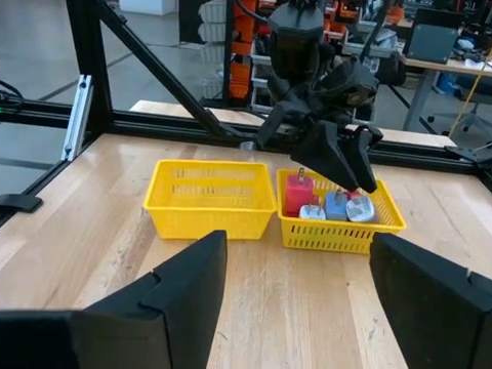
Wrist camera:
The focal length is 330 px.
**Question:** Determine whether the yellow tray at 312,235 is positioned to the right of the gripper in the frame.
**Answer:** yep

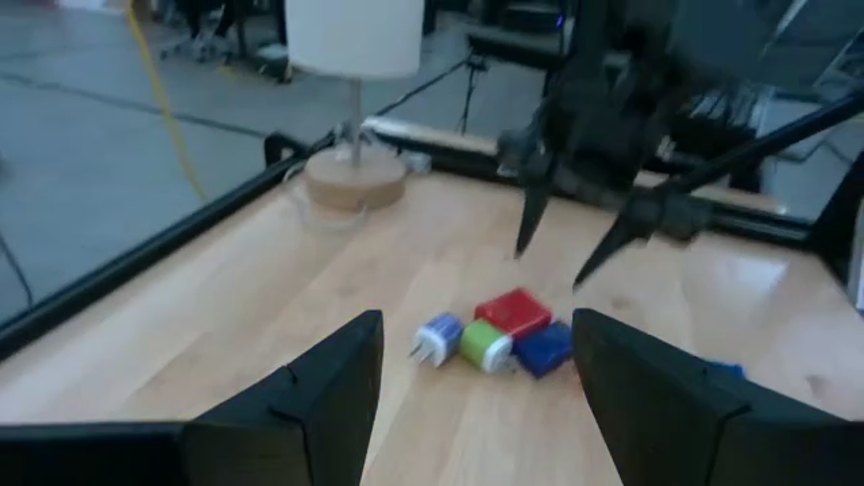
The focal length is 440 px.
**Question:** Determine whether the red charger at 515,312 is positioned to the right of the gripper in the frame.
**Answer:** yep

